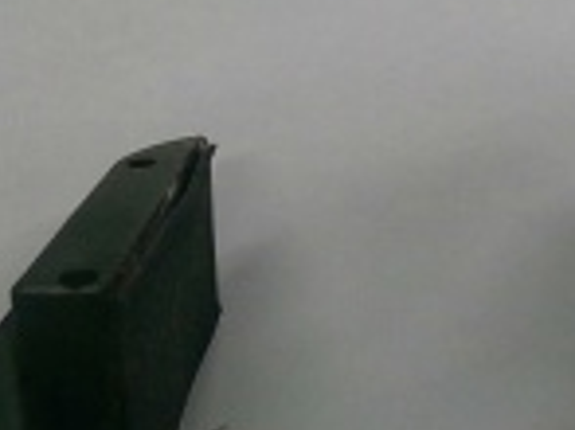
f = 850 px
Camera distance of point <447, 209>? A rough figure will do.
11 centimeters
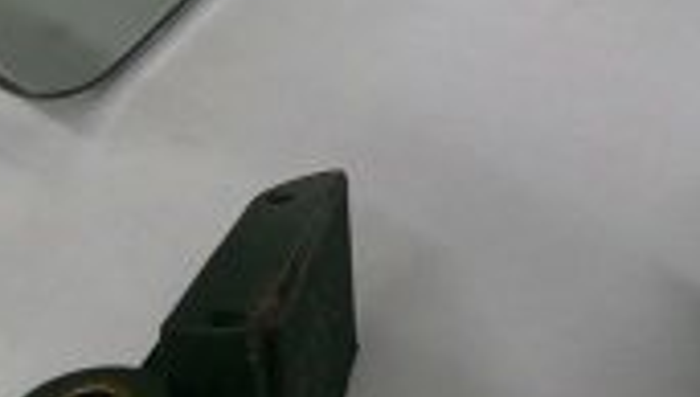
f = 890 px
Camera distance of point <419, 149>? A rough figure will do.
12 centimeters
